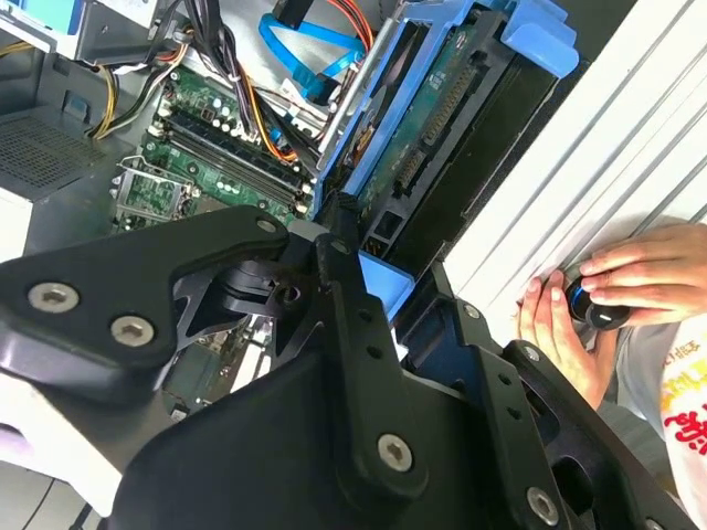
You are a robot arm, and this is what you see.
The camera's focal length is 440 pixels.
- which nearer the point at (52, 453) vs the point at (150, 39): the point at (52, 453)
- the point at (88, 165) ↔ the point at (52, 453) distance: 37 cm
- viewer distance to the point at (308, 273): 12 cm
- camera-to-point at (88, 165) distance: 37 cm
